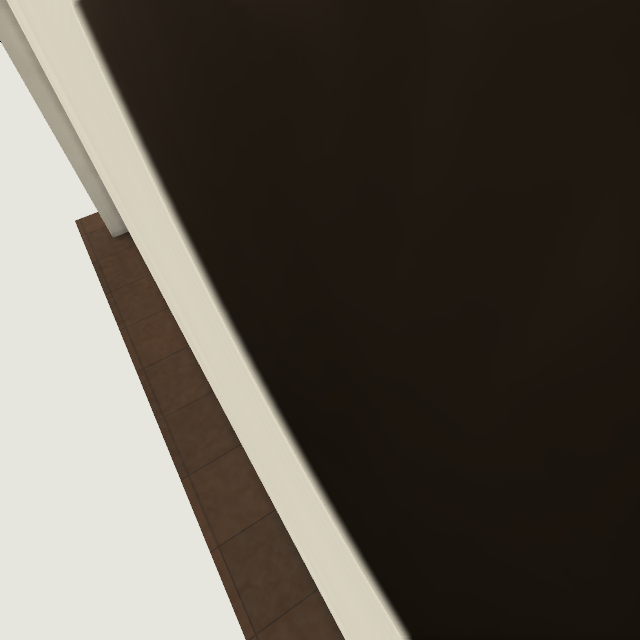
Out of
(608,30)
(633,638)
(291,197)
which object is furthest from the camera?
(291,197)

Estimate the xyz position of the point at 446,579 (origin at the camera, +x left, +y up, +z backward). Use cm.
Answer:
(-9.1, -18.7, -31.2)

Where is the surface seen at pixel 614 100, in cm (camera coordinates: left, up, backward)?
(-5.1, 3.8, -7.5)

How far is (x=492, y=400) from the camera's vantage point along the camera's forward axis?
15.2cm

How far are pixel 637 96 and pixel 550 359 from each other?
6.7 cm

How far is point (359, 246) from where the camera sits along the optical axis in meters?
0.187

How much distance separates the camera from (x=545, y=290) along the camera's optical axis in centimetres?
10.8

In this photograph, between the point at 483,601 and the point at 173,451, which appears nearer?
the point at 483,601

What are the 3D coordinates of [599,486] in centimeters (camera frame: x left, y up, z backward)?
(-8.0, -4.8, -12.4)

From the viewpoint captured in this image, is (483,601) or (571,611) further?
(483,601)

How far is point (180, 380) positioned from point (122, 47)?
210.1 cm

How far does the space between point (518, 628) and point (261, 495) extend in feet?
6.181

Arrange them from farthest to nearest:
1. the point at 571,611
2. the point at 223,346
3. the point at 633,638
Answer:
the point at 571,611
the point at 633,638
the point at 223,346

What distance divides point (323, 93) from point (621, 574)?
0.186m

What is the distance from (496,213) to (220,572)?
203.8 centimetres

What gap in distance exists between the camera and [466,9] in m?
0.092

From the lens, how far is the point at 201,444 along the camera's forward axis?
214.2 centimetres

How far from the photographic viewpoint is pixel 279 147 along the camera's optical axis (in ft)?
0.701

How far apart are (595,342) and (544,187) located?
39mm

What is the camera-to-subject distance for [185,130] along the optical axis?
378 mm

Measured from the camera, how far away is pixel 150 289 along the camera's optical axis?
9.326 feet

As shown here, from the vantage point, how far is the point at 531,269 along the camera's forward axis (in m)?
0.109
